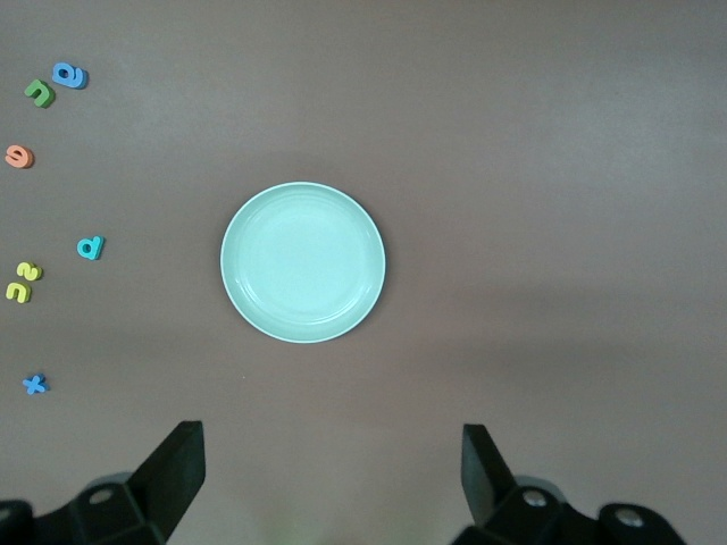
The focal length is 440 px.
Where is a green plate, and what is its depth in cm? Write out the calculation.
Position in the image: (301, 262)
Edge pixels: (220, 262), (385, 262)
Apparent span = 385 − 220 = 165 px
Actual span ≈ 20.1 cm
Distance = focal length × actual span ÷ apparent span = 440 × 20.1 ÷ 165 = 53.6 cm
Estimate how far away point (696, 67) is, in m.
0.513
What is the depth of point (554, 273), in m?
0.563
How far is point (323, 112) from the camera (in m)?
0.522
